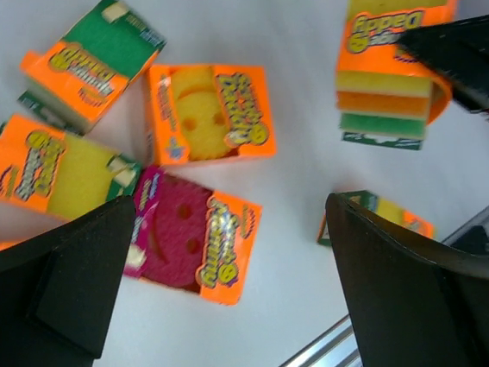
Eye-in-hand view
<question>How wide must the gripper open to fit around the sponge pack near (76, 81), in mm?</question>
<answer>~70 mm.</answer>
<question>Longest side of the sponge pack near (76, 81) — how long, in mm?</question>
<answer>~138 mm.</answer>
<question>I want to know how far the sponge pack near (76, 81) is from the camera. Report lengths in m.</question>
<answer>~0.300 m.</answer>
